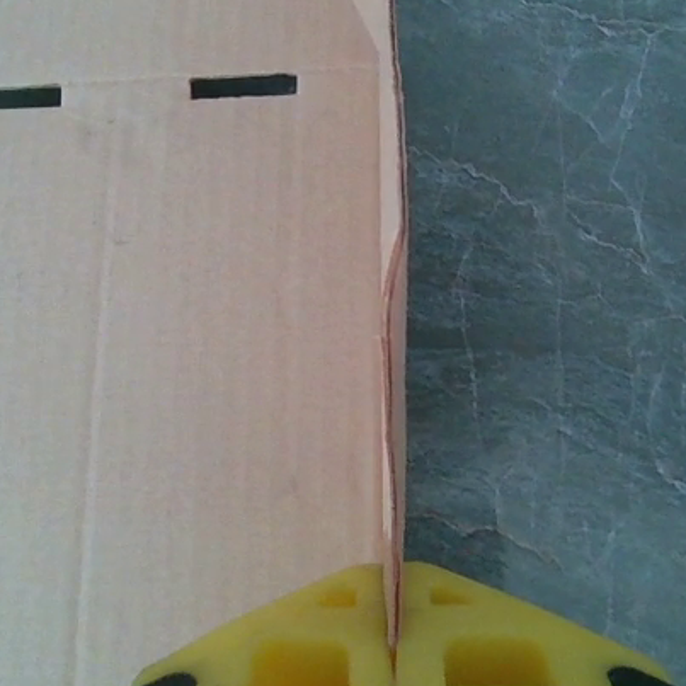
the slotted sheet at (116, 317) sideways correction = Left 53 millimetres
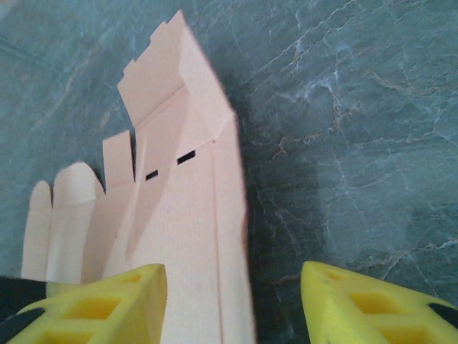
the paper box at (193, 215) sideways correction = Left 23 millimetres
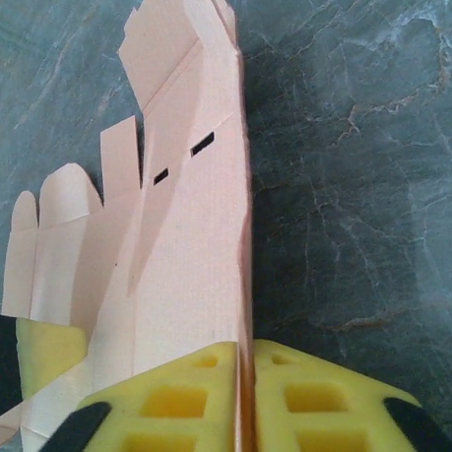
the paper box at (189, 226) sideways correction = Left 24 millimetres
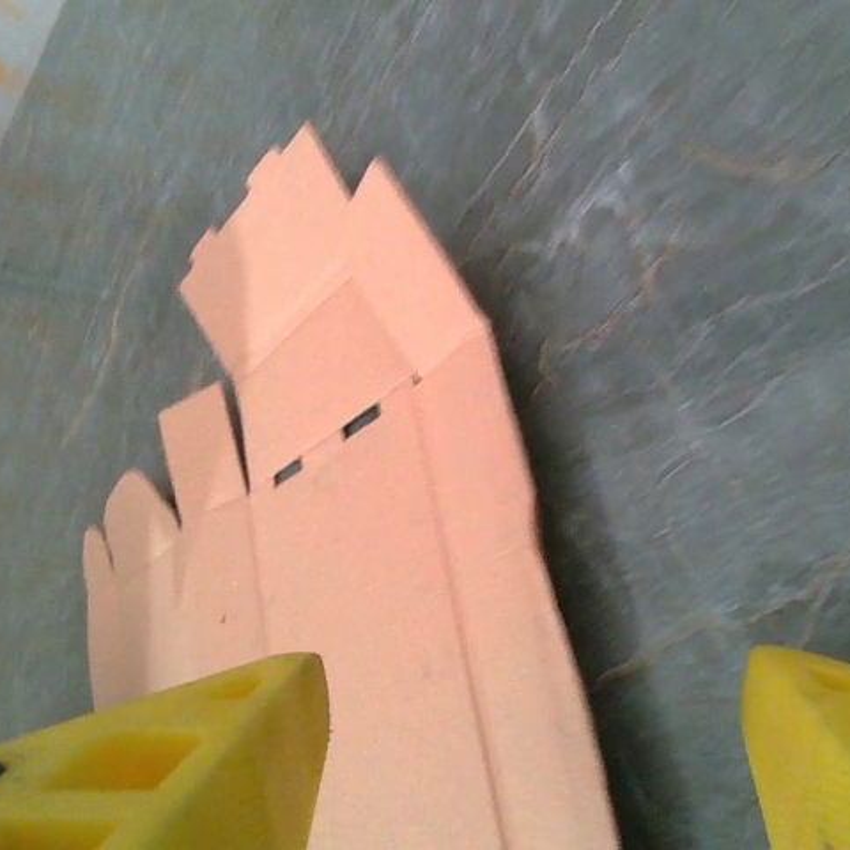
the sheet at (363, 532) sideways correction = Left 47 millimetres
